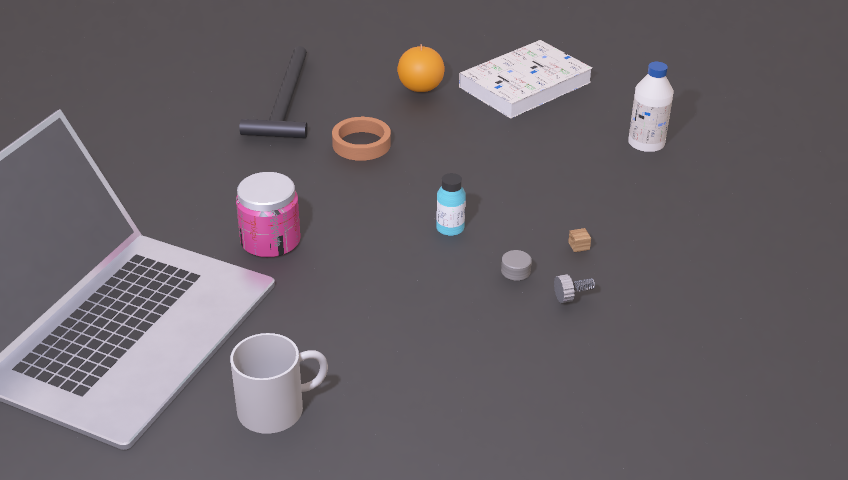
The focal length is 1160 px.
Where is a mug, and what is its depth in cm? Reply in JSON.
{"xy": [272, 394], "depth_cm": 137.5}
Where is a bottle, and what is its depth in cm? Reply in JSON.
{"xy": [651, 110], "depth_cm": 187.1}
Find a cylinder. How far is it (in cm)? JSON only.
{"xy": [516, 265], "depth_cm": 163.9}
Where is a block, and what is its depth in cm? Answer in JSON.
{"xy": [579, 240], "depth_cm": 169.0}
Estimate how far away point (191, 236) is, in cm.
172.3
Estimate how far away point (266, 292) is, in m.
1.613
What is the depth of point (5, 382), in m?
1.461
